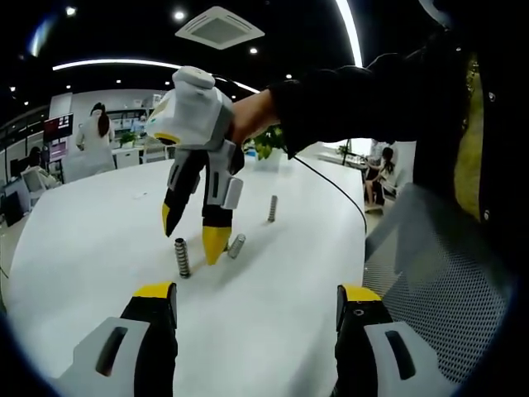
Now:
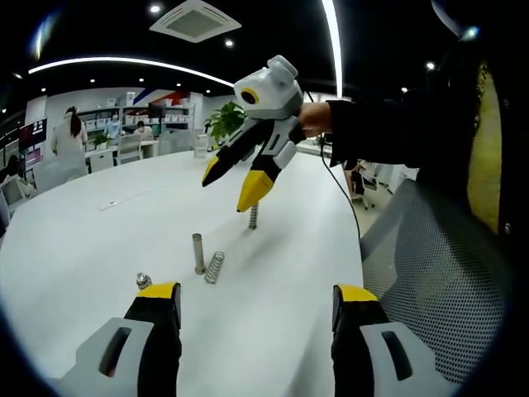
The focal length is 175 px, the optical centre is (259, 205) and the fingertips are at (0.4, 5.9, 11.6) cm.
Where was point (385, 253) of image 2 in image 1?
[386, 250]
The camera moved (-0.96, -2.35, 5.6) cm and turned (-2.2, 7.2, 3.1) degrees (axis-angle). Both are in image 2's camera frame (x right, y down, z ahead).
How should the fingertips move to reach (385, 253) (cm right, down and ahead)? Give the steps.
Same point in image 1: (386, 250)
Lens distortion: noticeable, but triangulation still works here
Without the rotation = (386, 250) rotated by (2.2, -7.2, -3.1) degrees = (356, 234)
Parallax in x = 356 − 385 = -29 px
Pixels from centre = 356 − 259 = 97 px
Depth = (focal length × move right − pixels from centre × move ahead) ÷ parallax = (175 × (-0.96) − 97 × 5.6) ÷ (-29) = (-168 − 543.2) ÷ (-29) = -711.2 ÷ (-29) = 24.5 cm
Right of the camera ≈ 22.5 cm
Down from the camera ≈ 8.5 cm
Offset = (right, down, depth) − fingertips = (22.5, 8.5, 24.5) − (0.4, 5.9, 11.6) = (22.1, 2.6, 12.9) cm
Between the fingers? no
